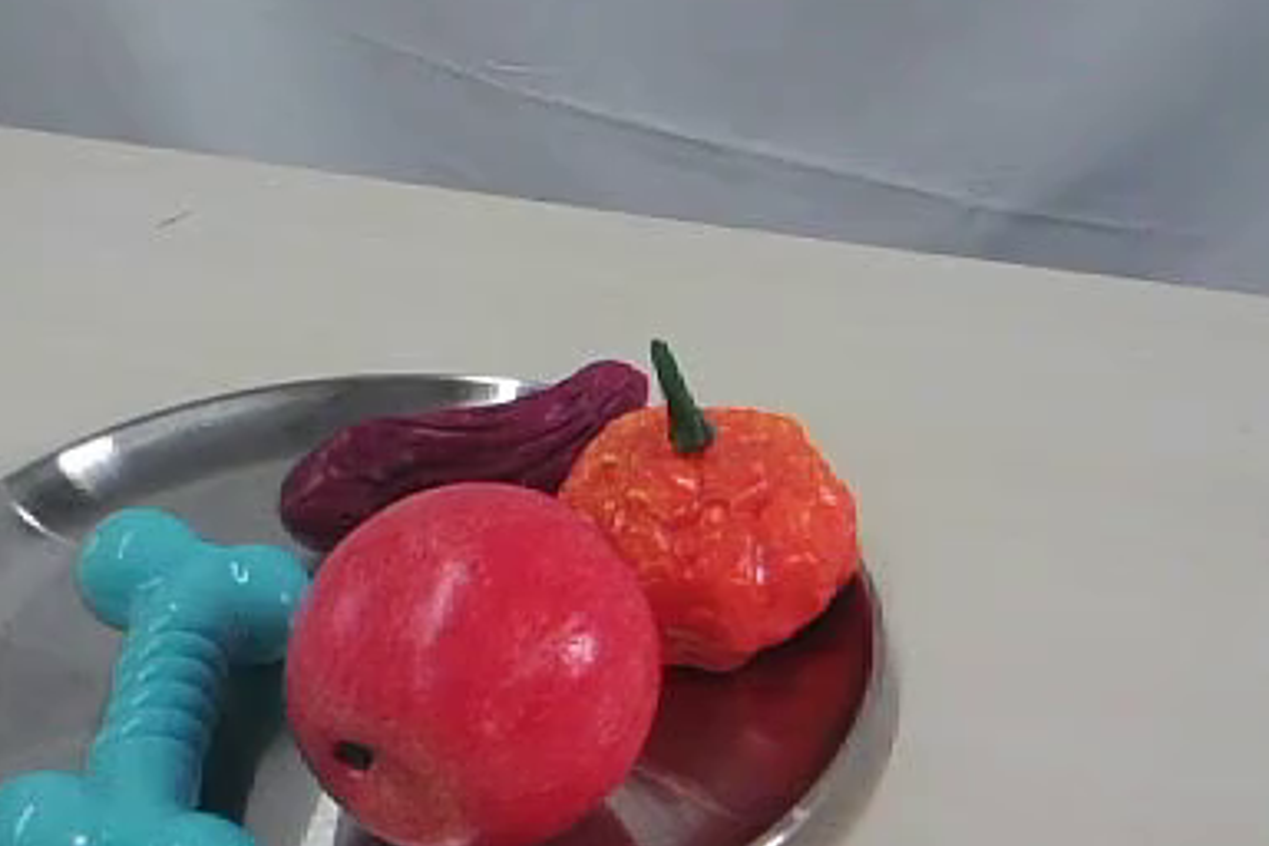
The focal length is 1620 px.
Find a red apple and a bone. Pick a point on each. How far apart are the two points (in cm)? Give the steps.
Red apple: pixel (474, 649), depth: about 32.7 cm
Bone: pixel (117, 844), depth: about 33.4 cm
Gap in the image plane: about 8.4 cm
Depth gap = 33.4 - 32.7 = 0.7 cm
Distance = sqrt(gap in the image plane^2 + depth gap^2) = sqrt(8.4^2 + 0.7^2) = 8.4 cm
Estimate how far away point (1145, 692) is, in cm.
43.2
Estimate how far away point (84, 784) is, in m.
0.344
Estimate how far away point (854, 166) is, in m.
0.966
